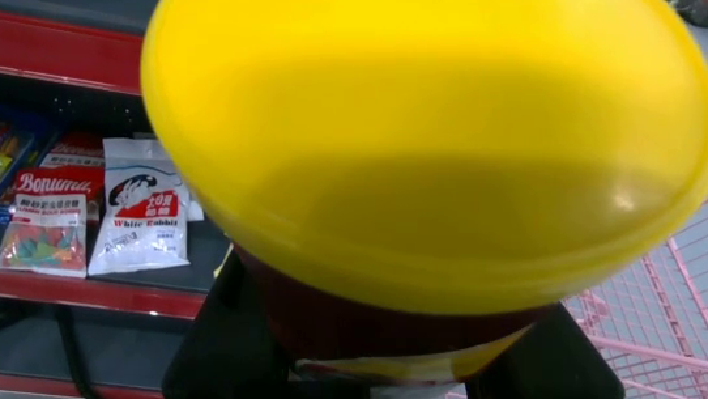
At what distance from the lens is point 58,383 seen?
84.1cm

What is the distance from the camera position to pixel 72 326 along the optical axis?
89.9cm

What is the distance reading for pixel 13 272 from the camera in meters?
0.57

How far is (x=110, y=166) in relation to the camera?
63.8 cm

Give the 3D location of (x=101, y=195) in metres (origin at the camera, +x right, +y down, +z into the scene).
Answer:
(-0.384, -0.006, 0.623)

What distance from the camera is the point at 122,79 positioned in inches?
11.22

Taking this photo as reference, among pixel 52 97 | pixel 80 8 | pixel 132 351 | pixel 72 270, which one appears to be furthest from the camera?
pixel 132 351

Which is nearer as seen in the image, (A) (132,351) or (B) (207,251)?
(B) (207,251)

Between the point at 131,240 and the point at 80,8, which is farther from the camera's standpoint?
the point at 131,240

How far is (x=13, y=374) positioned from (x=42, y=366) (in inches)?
2.04

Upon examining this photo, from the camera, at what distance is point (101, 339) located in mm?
899

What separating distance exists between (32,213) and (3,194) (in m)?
0.07

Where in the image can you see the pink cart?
(687, 340)

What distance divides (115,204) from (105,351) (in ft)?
1.51

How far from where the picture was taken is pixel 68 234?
0.59 metres

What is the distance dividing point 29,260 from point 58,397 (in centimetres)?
45.8

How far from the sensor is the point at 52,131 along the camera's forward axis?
695 millimetres

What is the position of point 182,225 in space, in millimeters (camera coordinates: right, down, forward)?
(-259, 40, 627)
